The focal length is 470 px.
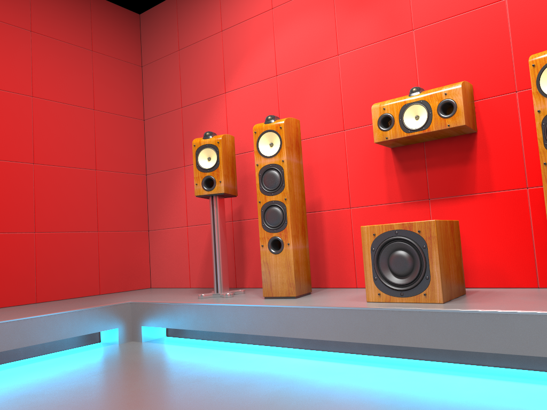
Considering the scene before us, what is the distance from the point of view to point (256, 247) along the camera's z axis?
344 cm

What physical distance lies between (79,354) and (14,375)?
421 mm

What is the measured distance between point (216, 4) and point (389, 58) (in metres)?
1.63

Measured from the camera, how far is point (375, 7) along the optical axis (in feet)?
9.61

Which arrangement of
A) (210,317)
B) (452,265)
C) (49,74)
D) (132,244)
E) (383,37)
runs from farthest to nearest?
(132,244) > (49,74) > (383,37) > (210,317) > (452,265)

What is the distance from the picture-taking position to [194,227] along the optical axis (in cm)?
383

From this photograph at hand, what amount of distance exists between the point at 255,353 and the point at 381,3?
2189 mm

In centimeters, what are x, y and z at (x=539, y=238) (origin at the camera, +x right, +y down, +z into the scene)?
(132, 17, 235)

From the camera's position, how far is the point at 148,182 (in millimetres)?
4204

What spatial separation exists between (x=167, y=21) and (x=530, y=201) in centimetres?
323

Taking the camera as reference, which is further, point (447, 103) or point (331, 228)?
point (331, 228)

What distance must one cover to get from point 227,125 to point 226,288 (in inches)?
51.3

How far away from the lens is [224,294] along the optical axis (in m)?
2.88

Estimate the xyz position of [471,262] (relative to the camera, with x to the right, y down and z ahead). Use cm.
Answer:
(106, 31, 254)

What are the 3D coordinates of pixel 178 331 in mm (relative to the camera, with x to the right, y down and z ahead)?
(-609, 812, 3044)

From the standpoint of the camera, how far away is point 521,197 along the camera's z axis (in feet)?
7.89

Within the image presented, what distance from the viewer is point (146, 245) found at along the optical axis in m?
4.15

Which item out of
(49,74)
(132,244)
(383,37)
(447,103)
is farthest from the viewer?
(132,244)

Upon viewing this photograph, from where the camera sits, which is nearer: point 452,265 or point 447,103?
point 452,265

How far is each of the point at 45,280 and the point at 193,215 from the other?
46.3 inches

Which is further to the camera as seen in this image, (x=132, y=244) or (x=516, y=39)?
(x=132, y=244)

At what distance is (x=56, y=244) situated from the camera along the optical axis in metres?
3.51

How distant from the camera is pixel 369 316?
80.0 inches
